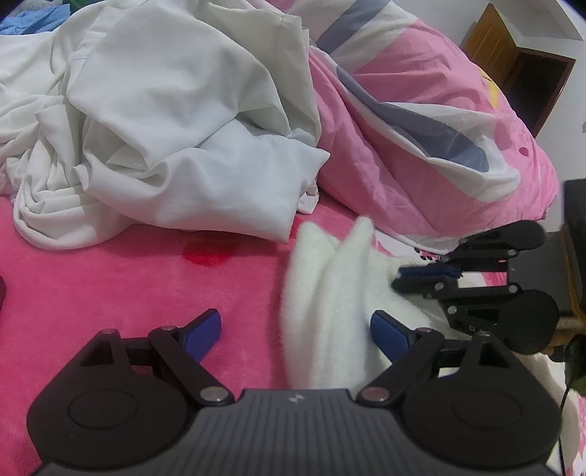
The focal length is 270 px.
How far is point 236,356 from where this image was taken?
141 millimetres

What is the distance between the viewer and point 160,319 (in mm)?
137

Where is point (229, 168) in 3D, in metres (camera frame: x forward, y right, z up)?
(0.173, -0.043, 0.056)

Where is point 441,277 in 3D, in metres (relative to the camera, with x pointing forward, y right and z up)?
(0.209, 0.126, -0.022)

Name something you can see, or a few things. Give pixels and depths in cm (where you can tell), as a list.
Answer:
- fuzzy cream-white knitted garment (325, 293): 15.9 cm
- brown wooden cabinet (512, 62)
- bright pink fleece bed cover (110, 286): 13.4 cm

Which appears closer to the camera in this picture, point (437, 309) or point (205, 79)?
point (205, 79)

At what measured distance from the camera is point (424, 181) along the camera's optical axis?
31.4cm

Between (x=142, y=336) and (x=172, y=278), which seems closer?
(x=142, y=336)

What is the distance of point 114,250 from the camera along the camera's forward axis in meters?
0.152

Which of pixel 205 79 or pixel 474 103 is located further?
pixel 474 103

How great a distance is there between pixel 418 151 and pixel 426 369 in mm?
287

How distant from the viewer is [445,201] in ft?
1.058

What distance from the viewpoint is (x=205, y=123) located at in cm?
18.1

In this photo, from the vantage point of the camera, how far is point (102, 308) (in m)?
0.123

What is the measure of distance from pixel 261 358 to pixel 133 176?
130 mm

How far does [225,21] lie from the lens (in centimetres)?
17.0

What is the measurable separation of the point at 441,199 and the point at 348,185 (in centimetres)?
13.4

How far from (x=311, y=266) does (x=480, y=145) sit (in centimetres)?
32.0
